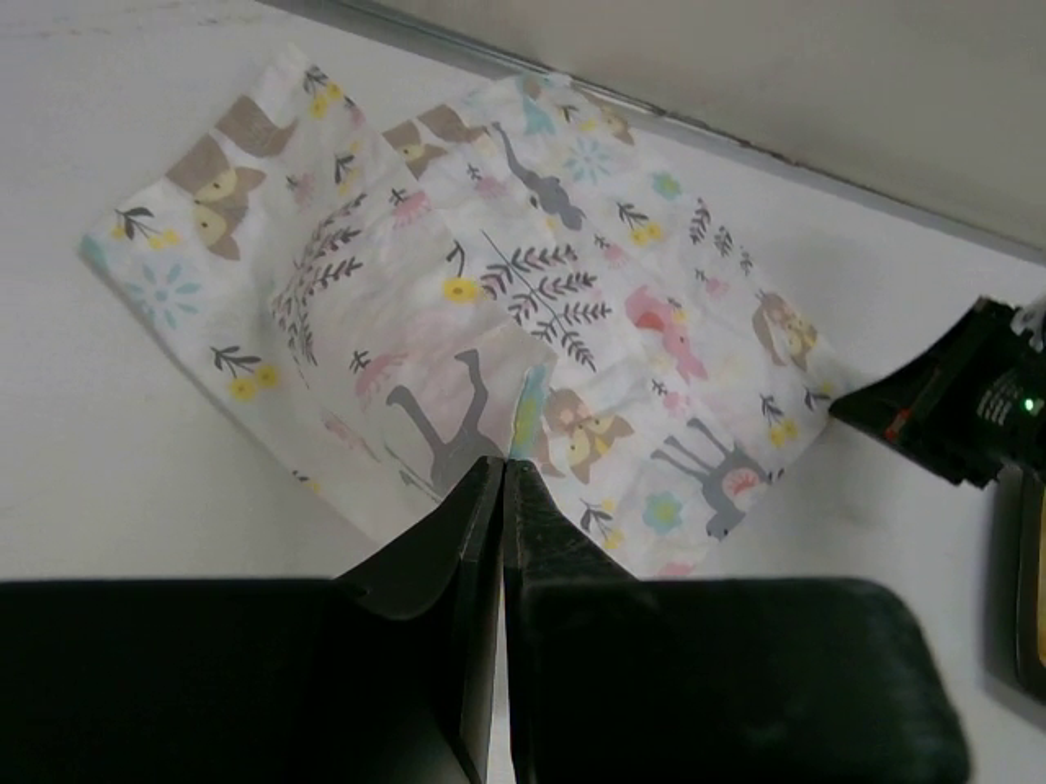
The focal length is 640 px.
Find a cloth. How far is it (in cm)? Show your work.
Location: (514, 286)
Endpoints: (247, 94), (714, 541)
Size in pixels = sqrt((714 - 247)^2 + (541 - 94)^2) = 646 px
True size ≈ 41.3 cm
Depth = focal length * true size / size in pixels = 640 * 41.3 / 646 = 40.9 cm
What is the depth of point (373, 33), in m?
0.463
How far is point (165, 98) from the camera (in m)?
0.393
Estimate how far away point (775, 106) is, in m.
0.523
